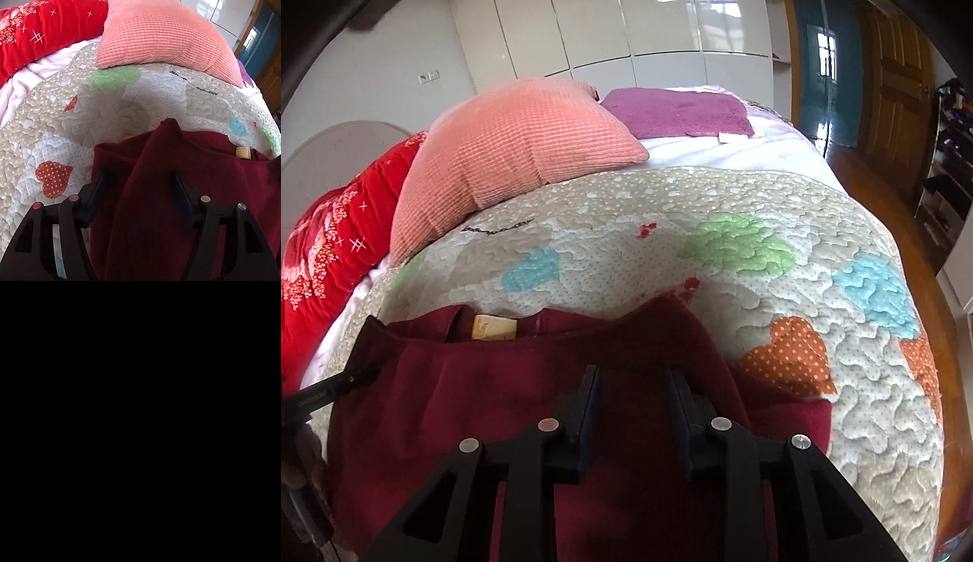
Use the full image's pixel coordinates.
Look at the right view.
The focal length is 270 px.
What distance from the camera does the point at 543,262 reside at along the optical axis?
22.7cm

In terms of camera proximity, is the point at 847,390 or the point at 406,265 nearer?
the point at 847,390

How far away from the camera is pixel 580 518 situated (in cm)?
8.4

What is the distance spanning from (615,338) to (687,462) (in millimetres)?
83

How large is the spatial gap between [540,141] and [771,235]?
27.7 centimetres

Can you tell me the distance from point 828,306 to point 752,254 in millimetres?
70

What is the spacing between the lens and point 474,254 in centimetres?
26.0

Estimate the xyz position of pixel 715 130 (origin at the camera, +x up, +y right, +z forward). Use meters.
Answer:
(0.301, 0.150, 0.366)

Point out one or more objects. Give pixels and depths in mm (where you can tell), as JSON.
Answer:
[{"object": "quilt", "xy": [778, 303], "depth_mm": 154}, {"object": "salmon pillow", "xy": [514, 142], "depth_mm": 261}, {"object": "door", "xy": [904, 87]}, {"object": "garment", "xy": [476, 380], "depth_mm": 146}, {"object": "purple cushion", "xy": [678, 111], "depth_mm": 412}]

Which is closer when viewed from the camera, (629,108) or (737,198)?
(737,198)

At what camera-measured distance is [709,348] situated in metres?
0.116

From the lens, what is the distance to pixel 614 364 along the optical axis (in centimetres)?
13.2

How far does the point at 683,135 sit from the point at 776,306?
39.1cm

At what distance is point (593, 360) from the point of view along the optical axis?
0.454 feet

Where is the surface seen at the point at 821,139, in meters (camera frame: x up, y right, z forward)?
(1.624, 1.880, 1.696)

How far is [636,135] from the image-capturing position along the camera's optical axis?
1.338 ft

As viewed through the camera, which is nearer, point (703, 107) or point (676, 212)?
point (676, 212)

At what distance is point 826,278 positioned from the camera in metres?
0.159
